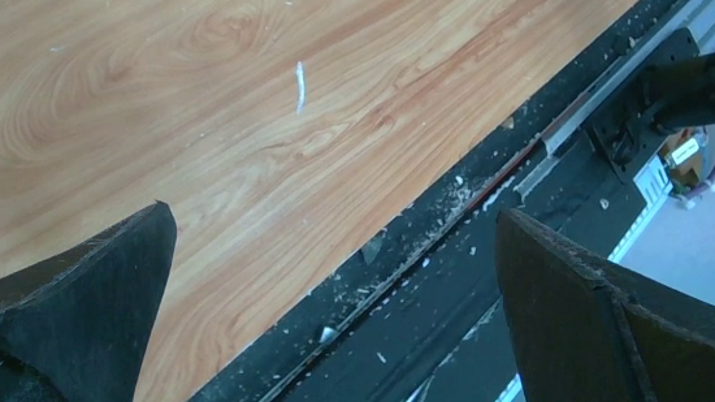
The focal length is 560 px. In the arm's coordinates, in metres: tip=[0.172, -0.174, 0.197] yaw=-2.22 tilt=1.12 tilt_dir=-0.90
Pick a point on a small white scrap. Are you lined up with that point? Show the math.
Small white scrap: pixel (300, 82)
Going straight down, the gripper lands at: (178, 229)
Offset right in the image ≈ 0.074 m
Offset up in the image ≈ 0.096 m
Image right, in the arm's axes = (cos(yaw), sin(yaw)) = (cos(-2.22), sin(-2.22)) = (-0.605, -0.797)
Image up, in the arm's axes = (-sin(yaw), cos(yaw)) = (0.797, -0.605)
Move = offset right × image right + offset up × image up = 0.074 × (-0.605, -0.797) + 0.096 × (0.797, -0.605) = (0.032, -0.117) m
Goal = tip + move = (0.172, -0.174) + (0.032, -0.117) = (0.204, -0.291) m
Distance to move = √(0.032² + (-0.117)²) = 0.121 m
Lined up (within 0.02 m)? 0.121 ≥ 0.02, so no
